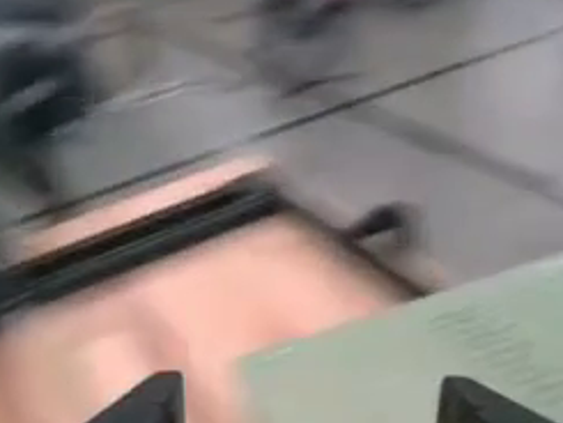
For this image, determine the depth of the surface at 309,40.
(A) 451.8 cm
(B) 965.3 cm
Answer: (A) 451.8 cm
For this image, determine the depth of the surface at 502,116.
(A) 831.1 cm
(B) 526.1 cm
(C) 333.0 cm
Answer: (C) 333.0 cm
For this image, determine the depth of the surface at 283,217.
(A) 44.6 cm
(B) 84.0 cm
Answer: (B) 84.0 cm
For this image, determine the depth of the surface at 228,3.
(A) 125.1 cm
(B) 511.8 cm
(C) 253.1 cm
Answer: (B) 511.8 cm
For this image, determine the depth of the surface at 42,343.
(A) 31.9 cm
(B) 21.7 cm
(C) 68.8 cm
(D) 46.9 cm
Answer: (C) 68.8 cm
